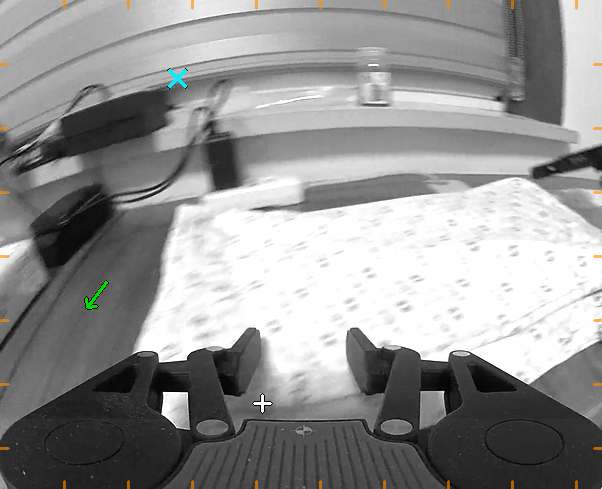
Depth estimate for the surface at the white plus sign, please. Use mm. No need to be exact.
around 149 millimetres
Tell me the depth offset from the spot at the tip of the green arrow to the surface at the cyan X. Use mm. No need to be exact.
around 189 millimetres
